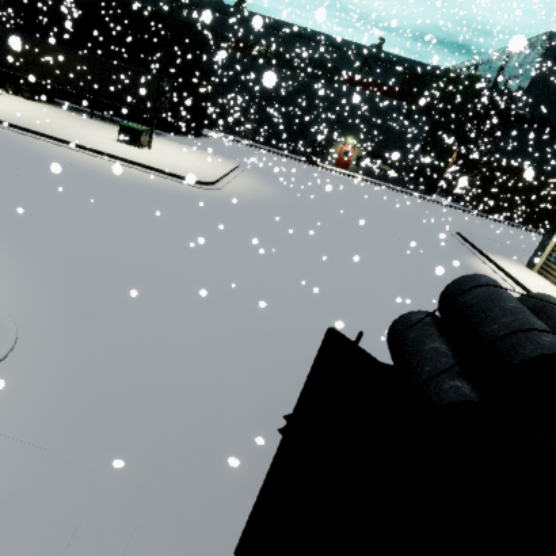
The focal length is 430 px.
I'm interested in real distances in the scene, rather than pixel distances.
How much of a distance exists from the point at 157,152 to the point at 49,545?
24201 millimetres

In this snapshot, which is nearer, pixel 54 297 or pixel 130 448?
pixel 130 448

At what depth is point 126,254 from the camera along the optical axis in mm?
11330

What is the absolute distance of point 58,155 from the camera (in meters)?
19.1

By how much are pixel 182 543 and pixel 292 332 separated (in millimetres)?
6037

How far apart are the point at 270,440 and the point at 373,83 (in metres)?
45.5

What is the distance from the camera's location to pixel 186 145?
1228 inches

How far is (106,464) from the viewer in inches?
198

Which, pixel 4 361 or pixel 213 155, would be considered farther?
pixel 213 155

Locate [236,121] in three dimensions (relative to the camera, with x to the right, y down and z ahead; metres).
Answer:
(-4.62, -16.10, 47.38)

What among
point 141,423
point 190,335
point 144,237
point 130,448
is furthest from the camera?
point 144,237

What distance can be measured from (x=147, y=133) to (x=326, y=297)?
58.7ft

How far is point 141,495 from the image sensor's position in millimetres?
4780

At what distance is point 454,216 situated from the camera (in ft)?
135

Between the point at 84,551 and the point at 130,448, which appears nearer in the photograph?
the point at 84,551

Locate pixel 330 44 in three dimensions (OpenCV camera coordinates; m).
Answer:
(4.59, -21.83, 44.78)

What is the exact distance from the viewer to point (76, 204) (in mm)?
13845

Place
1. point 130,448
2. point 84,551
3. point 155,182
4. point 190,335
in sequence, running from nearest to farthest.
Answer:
point 84,551
point 130,448
point 190,335
point 155,182

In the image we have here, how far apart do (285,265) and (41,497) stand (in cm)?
1088

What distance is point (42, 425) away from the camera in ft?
17.2

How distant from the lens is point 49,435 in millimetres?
5131

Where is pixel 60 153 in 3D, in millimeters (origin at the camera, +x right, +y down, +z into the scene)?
(-9868, -5528, 19434)

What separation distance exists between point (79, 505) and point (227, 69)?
47.8 meters
